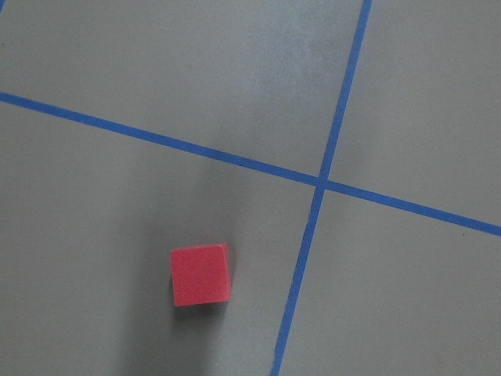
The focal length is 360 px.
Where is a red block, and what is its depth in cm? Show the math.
Position in the image: (200, 268)
Edges: (172, 277), (229, 272)
Size in the image = √((229 - 172)² + (277 - 272)²) = 57 px
Actual size ≈ 5.1 cm
Depth = focal length × actual size / size in the image = 360 × 5.1 / 57 = 32.2 cm
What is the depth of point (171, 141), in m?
0.393
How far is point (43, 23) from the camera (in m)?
0.405
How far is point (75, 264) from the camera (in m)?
0.377
